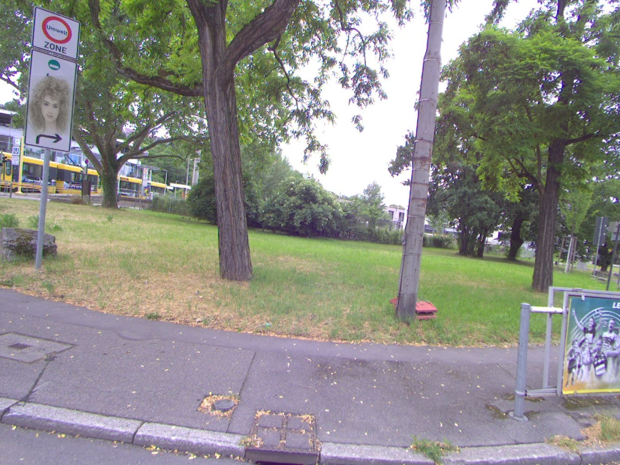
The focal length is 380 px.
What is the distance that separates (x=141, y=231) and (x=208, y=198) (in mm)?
12785

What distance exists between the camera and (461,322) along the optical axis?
5762 mm

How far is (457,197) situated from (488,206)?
2094 mm

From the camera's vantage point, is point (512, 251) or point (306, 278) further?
point (512, 251)

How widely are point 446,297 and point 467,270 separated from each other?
22.2 ft

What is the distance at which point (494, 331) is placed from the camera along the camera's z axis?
566cm

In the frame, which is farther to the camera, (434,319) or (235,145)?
(235,145)

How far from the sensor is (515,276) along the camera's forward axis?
13563 mm

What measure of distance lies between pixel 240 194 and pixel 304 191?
16794 mm

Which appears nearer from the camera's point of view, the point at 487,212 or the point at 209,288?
the point at 209,288

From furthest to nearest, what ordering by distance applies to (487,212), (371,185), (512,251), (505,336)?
(371,185), (512,251), (487,212), (505,336)

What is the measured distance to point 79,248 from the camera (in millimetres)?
9025

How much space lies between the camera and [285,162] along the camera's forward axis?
56.6 metres

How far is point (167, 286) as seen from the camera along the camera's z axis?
6.36 m

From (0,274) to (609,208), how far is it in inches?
1236

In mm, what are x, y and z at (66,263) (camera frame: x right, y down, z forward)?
(-4245, 527, 6950)

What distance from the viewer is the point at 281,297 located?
648cm

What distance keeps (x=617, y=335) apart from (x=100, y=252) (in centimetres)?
931

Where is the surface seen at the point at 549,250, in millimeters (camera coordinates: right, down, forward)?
(6859, 478, 10516)

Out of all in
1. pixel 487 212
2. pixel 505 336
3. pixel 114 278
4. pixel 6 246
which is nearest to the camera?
pixel 505 336

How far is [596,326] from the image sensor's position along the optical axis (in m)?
3.34

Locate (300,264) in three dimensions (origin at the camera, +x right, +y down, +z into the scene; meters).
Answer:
(-0.25, 0.86, 10.84)

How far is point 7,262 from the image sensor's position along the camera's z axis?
6.55m
